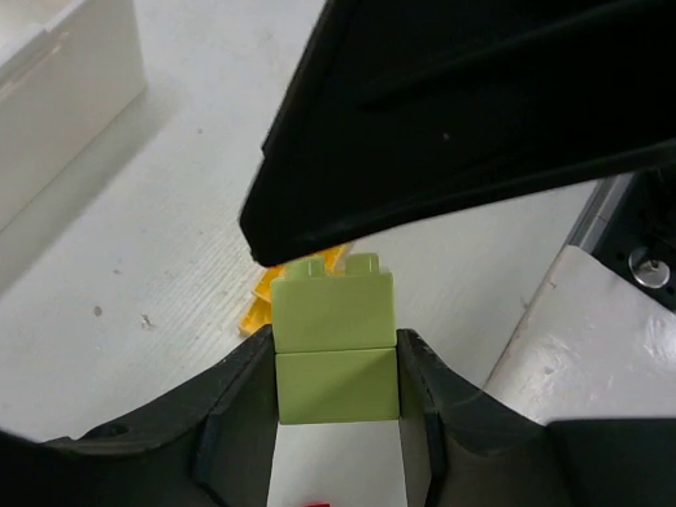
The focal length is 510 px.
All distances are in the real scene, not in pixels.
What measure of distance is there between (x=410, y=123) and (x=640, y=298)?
0.307 metres

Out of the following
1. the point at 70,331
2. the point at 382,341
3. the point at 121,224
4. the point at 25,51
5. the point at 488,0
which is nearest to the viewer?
the point at 488,0

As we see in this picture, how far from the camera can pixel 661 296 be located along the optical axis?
32.5 centimetres

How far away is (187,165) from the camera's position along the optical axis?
324mm

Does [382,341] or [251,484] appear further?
[382,341]

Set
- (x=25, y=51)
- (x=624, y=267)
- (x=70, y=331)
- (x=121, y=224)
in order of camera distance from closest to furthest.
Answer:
1. (x=25, y=51)
2. (x=70, y=331)
3. (x=121, y=224)
4. (x=624, y=267)

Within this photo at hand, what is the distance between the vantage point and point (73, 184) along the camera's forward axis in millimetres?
310

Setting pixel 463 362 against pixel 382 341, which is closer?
pixel 382 341

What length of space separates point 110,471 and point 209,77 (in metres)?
0.340

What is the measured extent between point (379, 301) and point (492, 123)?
0.184ft

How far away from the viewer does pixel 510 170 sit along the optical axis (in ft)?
0.286

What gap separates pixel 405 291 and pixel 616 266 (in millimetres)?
150

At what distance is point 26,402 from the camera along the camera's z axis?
10.39 inches

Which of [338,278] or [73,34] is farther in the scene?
[73,34]

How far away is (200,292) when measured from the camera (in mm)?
296

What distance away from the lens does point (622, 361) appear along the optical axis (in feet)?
1.013

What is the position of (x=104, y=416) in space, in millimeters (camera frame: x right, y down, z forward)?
(-121, 85, 265)

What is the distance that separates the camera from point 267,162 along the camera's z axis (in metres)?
0.096

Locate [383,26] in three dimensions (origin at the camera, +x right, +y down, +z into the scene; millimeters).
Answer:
(8, -38, 86)

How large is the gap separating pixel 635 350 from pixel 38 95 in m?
0.369

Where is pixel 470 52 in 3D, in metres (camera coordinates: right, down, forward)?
(0.022, -0.033, 0.084)

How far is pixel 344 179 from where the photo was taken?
95mm
